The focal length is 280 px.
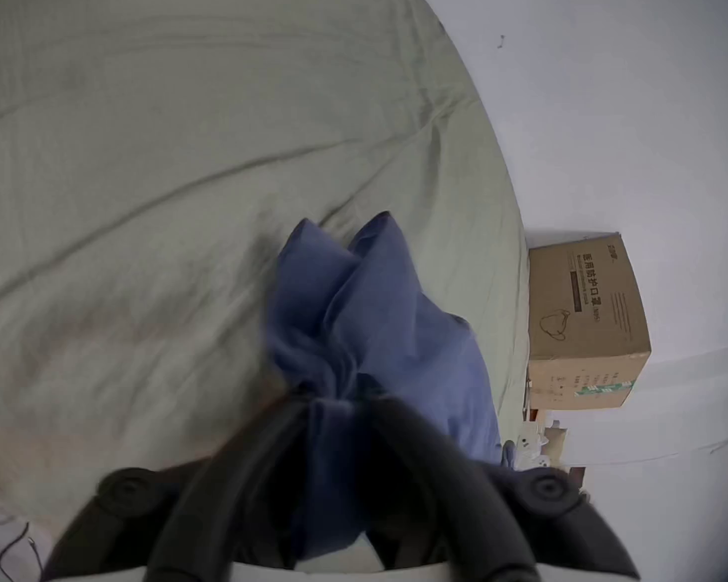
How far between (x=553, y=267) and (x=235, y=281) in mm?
1348

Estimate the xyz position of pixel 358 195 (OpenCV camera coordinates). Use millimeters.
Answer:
(-3, -56, 161)

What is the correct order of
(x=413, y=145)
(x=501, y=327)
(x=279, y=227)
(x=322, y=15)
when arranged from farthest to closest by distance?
(x=501, y=327)
(x=413, y=145)
(x=322, y=15)
(x=279, y=227)

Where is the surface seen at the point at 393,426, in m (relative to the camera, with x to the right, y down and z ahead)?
(0.009, 0.039, 0.076)

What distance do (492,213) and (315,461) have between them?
53.6 centimetres

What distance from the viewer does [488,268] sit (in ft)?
1.372

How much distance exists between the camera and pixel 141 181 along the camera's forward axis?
0.222ft

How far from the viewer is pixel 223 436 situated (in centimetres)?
8.4

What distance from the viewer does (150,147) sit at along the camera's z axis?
0.227 ft

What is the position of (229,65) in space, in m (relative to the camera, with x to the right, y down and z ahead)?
(-0.061, -0.104, 0.093)

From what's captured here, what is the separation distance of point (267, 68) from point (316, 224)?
3.54 inches

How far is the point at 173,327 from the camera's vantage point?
2.98 inches

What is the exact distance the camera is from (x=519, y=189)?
1.038 metres

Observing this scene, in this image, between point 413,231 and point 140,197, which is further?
point 413,231

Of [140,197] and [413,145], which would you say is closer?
[140,197]

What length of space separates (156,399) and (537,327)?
3.840ft

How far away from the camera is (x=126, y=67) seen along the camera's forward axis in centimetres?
5.5

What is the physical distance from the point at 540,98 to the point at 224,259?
1128 millimetres

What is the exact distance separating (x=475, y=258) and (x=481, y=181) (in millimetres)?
198

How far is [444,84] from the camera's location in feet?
1.288

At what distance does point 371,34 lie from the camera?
210 mm

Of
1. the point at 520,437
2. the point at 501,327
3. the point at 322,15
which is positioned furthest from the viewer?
the point at 520,437

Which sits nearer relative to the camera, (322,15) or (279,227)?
(279,227)
